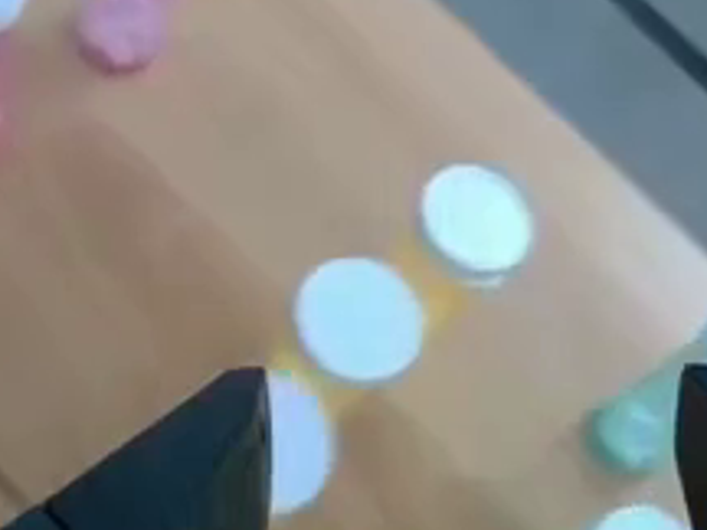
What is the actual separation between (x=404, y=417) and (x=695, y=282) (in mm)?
112

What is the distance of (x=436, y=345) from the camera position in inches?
11.29

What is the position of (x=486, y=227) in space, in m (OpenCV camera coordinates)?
(0.029, -0.008, 0.227)

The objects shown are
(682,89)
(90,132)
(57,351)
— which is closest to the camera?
(57,351)

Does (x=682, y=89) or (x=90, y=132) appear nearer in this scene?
(x=90, y=132)

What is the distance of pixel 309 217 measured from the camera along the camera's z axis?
0.956 ft

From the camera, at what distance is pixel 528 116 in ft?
1.093

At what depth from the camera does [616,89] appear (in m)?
1.786

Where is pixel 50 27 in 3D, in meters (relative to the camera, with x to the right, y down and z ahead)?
(-0.083, -0.066, 0.292)

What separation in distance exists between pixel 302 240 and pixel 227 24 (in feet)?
0.239

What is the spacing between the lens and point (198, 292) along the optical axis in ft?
0.888

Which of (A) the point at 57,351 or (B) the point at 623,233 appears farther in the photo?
(B) the point at 623,233

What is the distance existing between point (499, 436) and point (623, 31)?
1702mm

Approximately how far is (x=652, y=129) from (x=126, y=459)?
178.6 centimetres

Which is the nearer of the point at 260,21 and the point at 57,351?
the point at 57,351

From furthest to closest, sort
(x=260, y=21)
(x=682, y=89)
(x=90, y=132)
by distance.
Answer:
(x=682, y=89) → (x=260, y=21) → (x=90, y=132)

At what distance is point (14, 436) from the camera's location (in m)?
0.240

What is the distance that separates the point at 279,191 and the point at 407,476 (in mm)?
84

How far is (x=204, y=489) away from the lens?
79 millimetres

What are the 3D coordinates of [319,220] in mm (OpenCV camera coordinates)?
(-9, -12, 292)

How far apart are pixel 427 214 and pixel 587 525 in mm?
105

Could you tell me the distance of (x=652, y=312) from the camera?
315 millimetres

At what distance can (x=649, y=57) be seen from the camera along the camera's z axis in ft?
6.057
